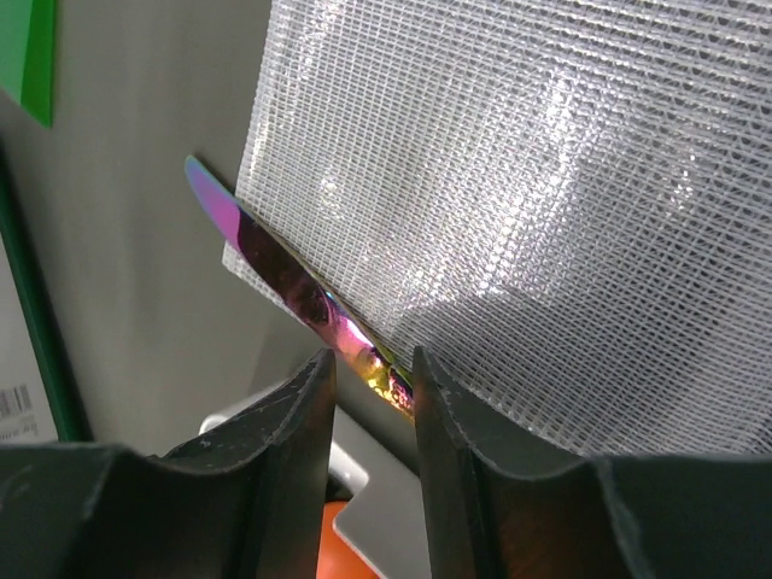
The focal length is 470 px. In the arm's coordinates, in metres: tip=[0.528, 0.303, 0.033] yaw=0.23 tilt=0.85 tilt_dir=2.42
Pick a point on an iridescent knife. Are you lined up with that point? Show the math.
Iridescent knife: pixel (273, 259)
Spot straight below the gripper: (384, 352)
Gap right in the picture ≈ -0.049 m
Gap up in the picture ≈ 0.026 m
Picture right, in the arm's axes = (cos(yaw), sin(yaw)) = (cos(0.23), sin(0.23)) = (0.974, 0.228)
Picture up, in the arm's axes = (-sin(yaw), cos(yaw)) = (-0.228, 0.974)
Move = gap right * picture right + gap up * picture up = -0.049 * (0.974, 0.228) + 0.026 * (-0.228, 0.974) = (-0.054, 0.014) m
Target = tip + move = (0.528, 0.303) + (-0.054, 0.014) = (0.474, 0.317) m
Distance to move = sqrt((-0.054)^2 + 0.014^2) = 0.056 m
Lined up (within 0.02 m)? 0.056 >= 0.02, so no
